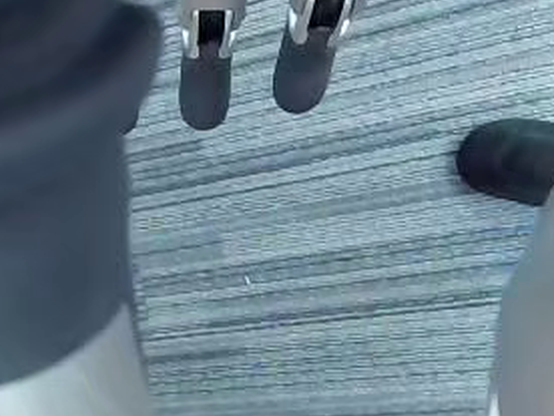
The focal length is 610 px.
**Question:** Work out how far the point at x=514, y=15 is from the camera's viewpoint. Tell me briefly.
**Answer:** Seen from the camera, the point at x=514, y=15 lies at a depth of 569 millimetres.

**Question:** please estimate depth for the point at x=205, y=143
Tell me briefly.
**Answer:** The point at x=205, y=143 lies at roughly 599 millimetres from the camera.

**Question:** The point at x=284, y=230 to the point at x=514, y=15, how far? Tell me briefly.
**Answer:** Going straight from the point at x=284, y=230 to the point at x=514, y=15 covers 254 millimetres.

